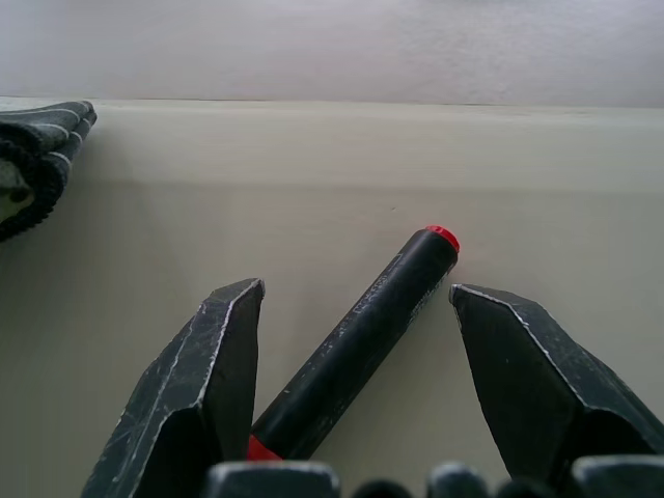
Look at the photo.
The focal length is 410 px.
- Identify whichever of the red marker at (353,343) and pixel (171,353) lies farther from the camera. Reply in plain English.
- Looks like the red marker at (353,343).
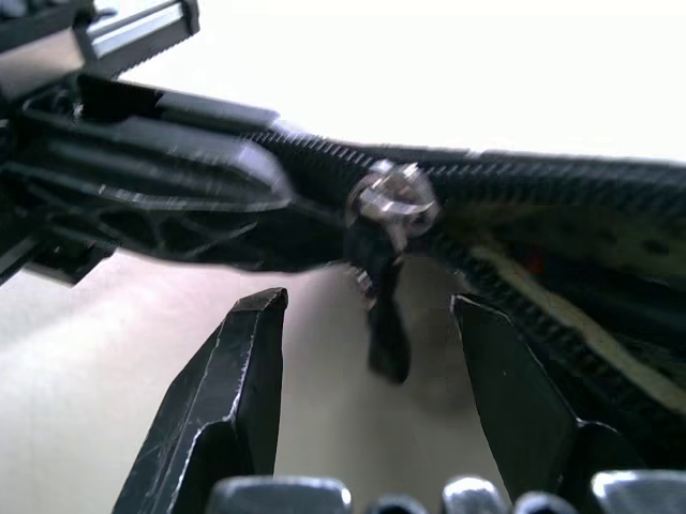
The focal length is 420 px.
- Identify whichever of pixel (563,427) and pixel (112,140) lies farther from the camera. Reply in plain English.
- Looks like pixel (112,140).
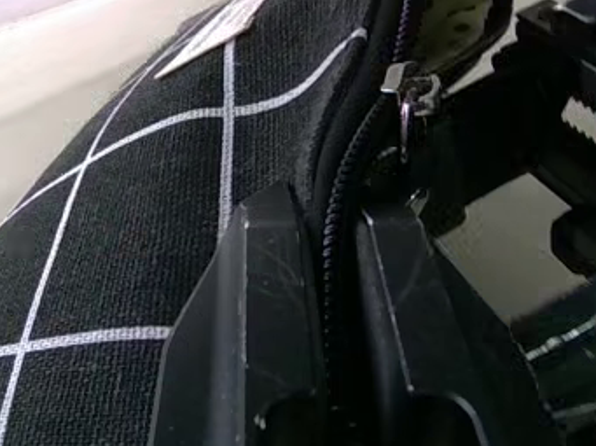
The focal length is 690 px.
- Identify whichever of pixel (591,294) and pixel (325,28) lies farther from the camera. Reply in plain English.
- Looks like pixel (325,28).
